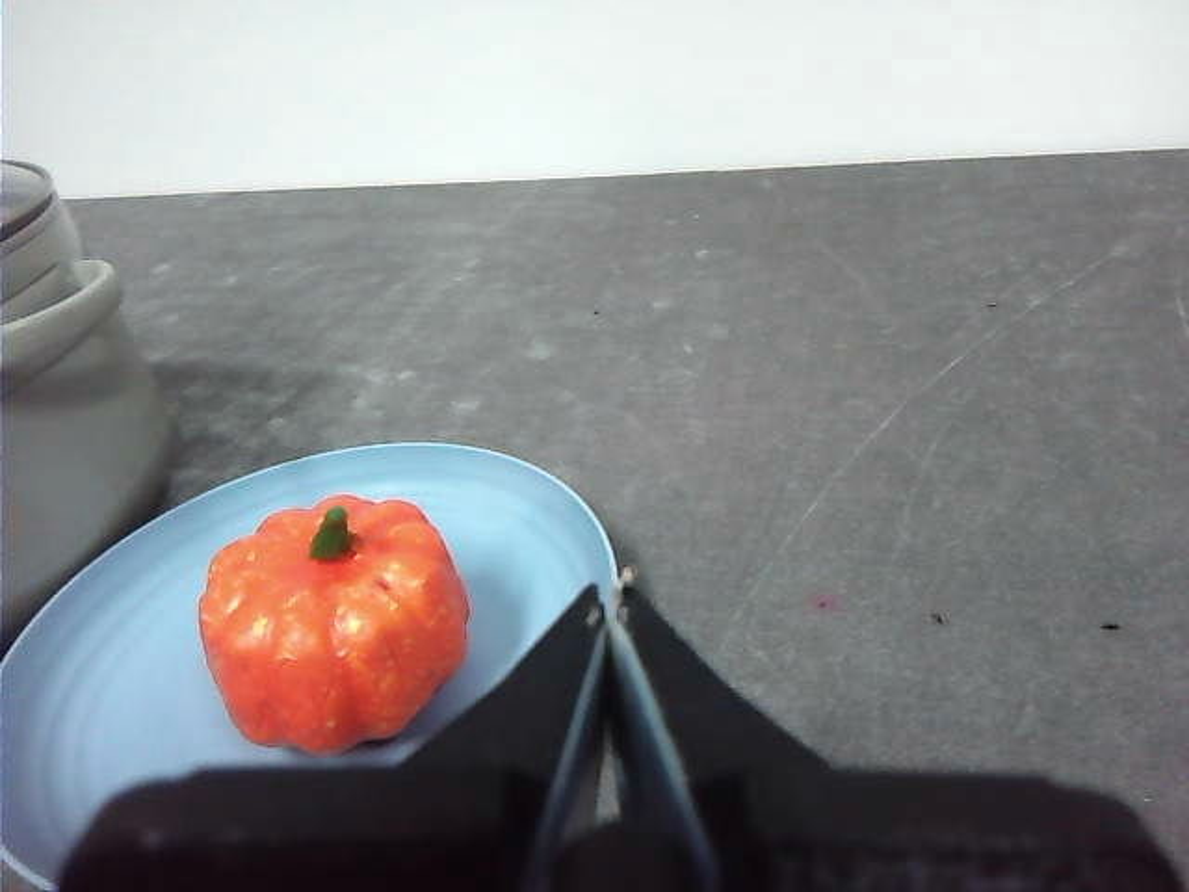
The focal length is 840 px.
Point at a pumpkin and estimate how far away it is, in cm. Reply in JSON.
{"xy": [337, 623], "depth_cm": 23.0}
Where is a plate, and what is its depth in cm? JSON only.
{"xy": [112, 669], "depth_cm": 29.1}
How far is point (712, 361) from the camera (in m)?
0.442
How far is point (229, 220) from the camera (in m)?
0.737
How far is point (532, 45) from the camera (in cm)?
70.0
